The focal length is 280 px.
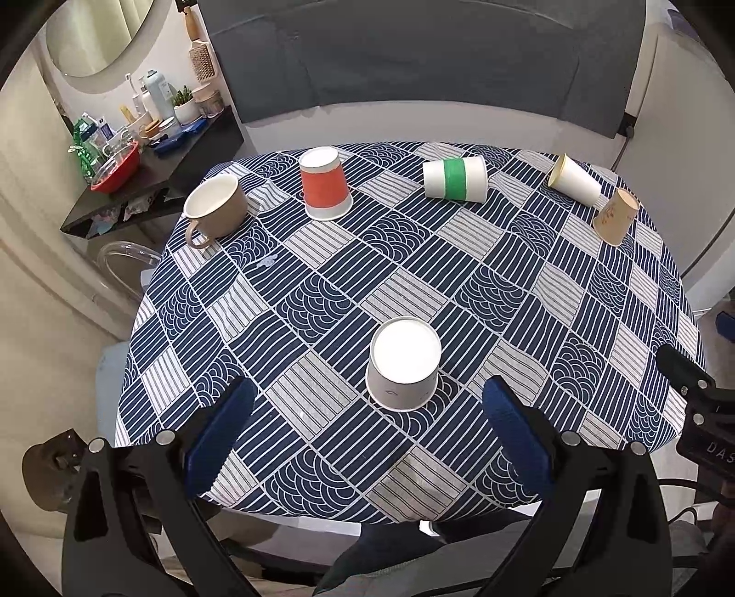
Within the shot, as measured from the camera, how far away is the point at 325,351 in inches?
11.85

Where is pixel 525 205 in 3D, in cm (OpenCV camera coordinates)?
(25.6, -15.2, 38.7)

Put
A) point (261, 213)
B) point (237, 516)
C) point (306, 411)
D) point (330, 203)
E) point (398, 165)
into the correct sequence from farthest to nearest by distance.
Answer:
point (237, 516), point (398, 165), point (261, 213), point (330, 203), point (306, 411)

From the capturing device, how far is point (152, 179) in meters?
0.448

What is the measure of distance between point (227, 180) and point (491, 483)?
1.724 feet

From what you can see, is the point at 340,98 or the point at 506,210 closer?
the point at 506,210

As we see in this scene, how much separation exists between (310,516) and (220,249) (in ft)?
1.243

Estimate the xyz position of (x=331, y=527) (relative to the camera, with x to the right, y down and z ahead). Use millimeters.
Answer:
(-120, 793, 742)

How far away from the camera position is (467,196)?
0.370 meters

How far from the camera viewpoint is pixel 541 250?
1.132ft

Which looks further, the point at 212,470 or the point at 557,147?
the point at 557,147

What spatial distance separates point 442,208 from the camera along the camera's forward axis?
0.391 meters

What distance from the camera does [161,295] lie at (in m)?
0.358

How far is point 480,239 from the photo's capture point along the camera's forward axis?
0.359 m

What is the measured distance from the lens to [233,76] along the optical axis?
0.502 m

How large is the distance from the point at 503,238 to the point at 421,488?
32.9cm

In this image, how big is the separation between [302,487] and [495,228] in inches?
15.90

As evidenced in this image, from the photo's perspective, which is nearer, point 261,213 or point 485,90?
point 261,213

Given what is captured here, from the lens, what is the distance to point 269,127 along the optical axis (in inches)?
26.32

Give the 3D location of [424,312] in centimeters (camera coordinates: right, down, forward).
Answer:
(6.6, 1.4, 31.4)

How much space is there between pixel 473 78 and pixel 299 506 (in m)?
0.869

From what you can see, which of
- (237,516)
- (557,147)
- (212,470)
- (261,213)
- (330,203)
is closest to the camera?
(212,470)

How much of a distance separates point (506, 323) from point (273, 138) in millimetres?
776
